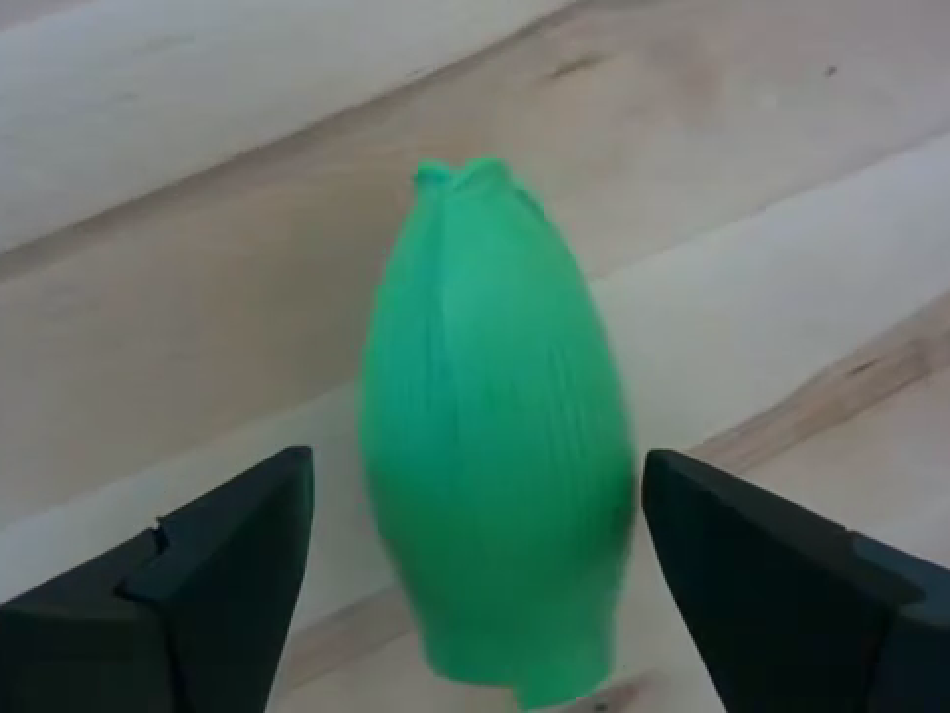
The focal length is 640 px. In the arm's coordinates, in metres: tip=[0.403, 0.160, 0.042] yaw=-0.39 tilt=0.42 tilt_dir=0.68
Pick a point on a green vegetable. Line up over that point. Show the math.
Green vegetable: pixel (499, 517)
Spot straight below the gripper: (481, 474)
Offset right in the image ≈ 0.003 m
Offset up in the image ≈ -0.007 m
Image right, in the arm's axes = (cos(yaw), sin(yaw)) = (cos(-0.39), sin(-0.39)) = (0.925, -0.380)
Image up, in the arm's axes = (-sin(yaw), cos(yaw)) = (0.380, 0.925)
Move = offset right × image right + offset up × image up = 0.003 × (0.925, -0.380) + (-0.007) × (0.380, 0.925) = (0.000, -0.008) m
Target = tip + move = (0.403, 0.160) + (0.000, -0.008) = (0.403, 0.152) m
Distance to move = √(0.000² + (-0.008)²) = 0.008 m
Lined up already (within 0.02 m)? 0.008 < 0.02, so yes
